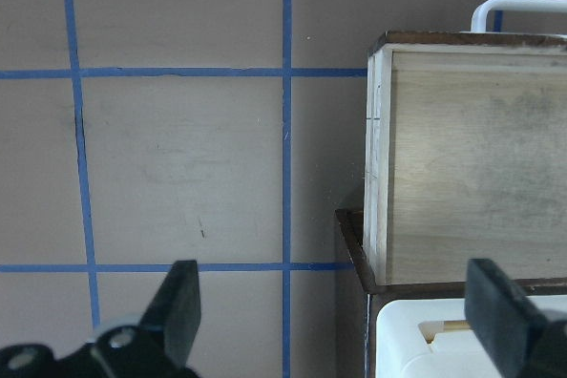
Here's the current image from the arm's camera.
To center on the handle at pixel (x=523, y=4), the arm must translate right.
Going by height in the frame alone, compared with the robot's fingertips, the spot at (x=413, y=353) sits lower.
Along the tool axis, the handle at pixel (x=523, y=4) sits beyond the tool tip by 9.3 inches.
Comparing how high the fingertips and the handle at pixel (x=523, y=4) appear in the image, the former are lower.
